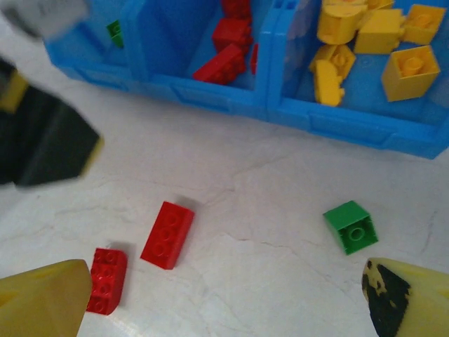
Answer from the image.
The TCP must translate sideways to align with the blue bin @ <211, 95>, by 0.013 m left.
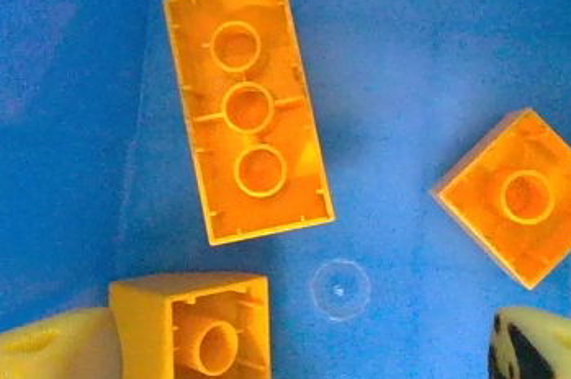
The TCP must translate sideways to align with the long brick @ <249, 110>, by 0.013 m left.
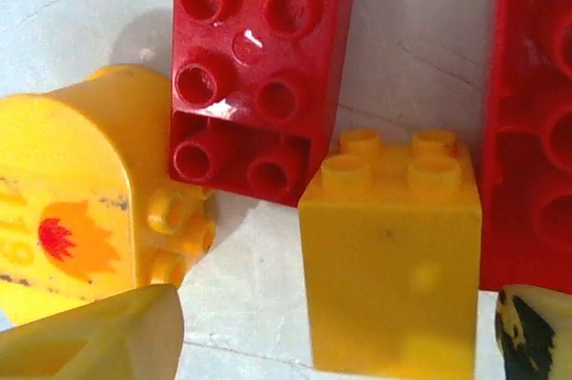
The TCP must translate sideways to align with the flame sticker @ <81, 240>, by 0.053 m left.
